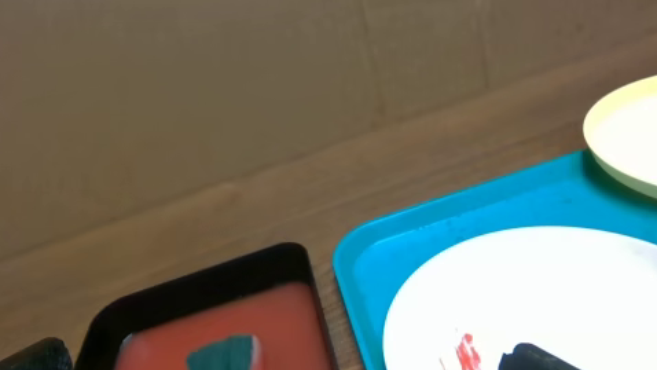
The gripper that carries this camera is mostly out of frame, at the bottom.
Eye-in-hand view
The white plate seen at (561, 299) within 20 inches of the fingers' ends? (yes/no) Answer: Yes.
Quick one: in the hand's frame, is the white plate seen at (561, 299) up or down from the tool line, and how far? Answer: 4.1 inches down.
